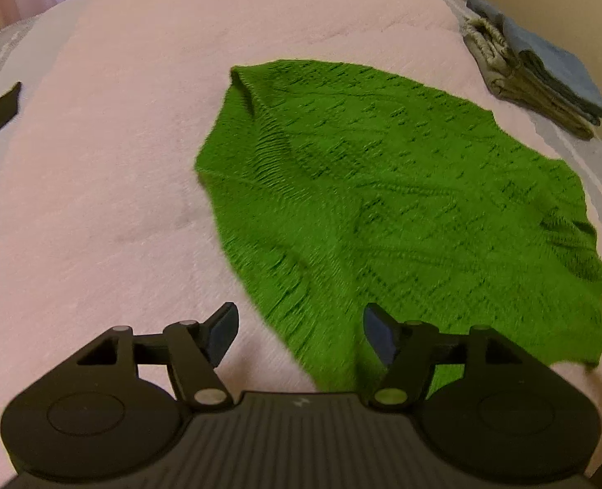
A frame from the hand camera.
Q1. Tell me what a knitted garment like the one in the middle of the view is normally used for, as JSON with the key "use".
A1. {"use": "wearing to keep warm"}

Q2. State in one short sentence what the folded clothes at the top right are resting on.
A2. The folded clothes are resting on the pale pink cover.

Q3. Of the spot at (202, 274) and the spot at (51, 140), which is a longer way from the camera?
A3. When the spot at (202, 274) and the spot at (51, 140) are compared by camera distance, the farther is the spot at (51, 140).

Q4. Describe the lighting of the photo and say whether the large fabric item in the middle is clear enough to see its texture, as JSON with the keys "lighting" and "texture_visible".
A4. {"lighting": "soft indoor light", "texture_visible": true}

